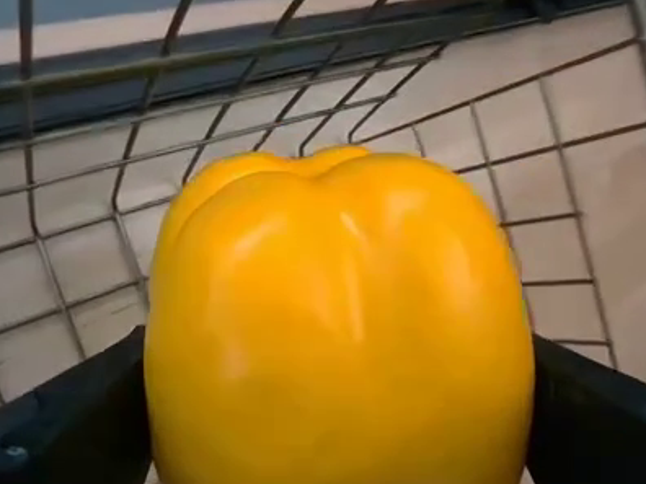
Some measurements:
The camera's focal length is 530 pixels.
**between the surface at (488, 217) and the surface at (82, 211) which is further from camera**
The surface at (82, 211).

**Give me the range from the camera to the surface at (320, 328).**
0.083 meters.

**I'd like the distance from the camera to the yellow pepper near (335, 352).**
0.083 meters.

**In three-dimensional space, how far apart are the surface at (513, 318) and the yellow pepper near (335, 352)?**
0.032 meters.

**dist the surface at (416, 403) to the surface at (387, 212)?**
0.032 meters.

**The surface at (560, 372) — depth?**
0.087 meters.

